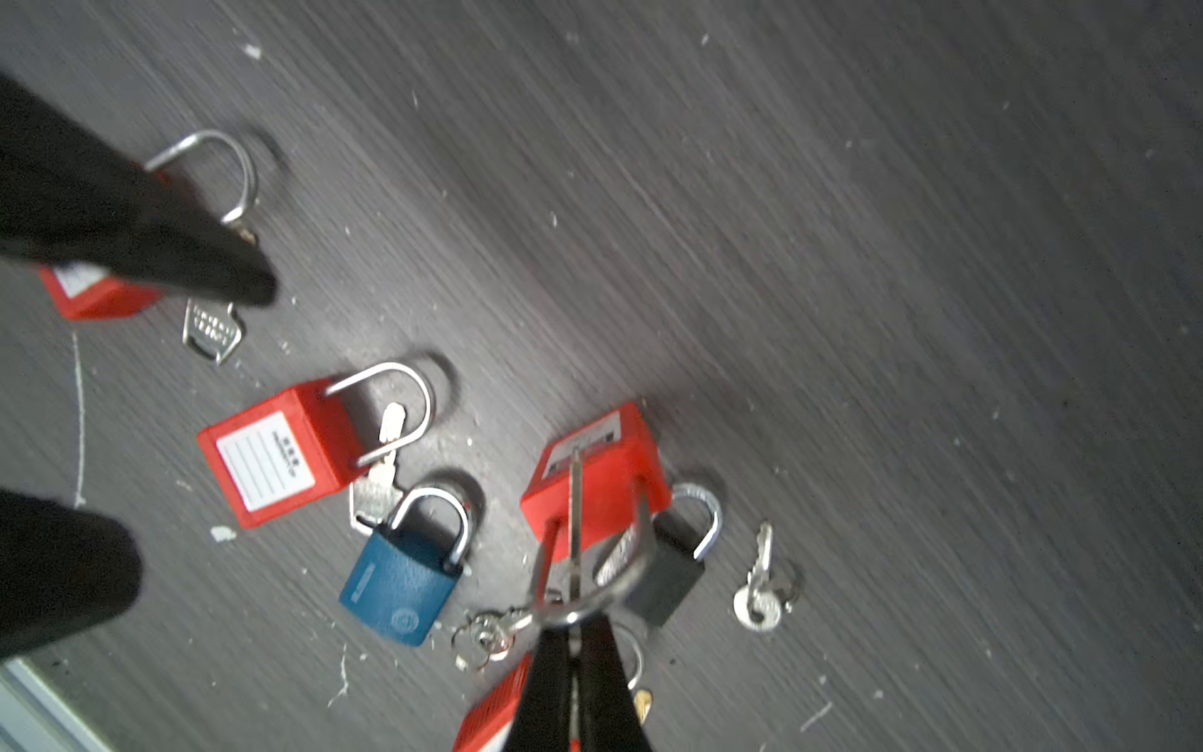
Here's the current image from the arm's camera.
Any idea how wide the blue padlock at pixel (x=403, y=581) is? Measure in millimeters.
36 mm
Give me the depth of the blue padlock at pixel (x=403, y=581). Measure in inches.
6.3 in
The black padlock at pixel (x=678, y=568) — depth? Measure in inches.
6.0 in
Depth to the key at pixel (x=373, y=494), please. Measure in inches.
6.7 in
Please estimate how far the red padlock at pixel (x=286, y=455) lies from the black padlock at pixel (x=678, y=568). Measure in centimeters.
14.6 cm
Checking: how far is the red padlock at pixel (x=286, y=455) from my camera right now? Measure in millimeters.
150 mm
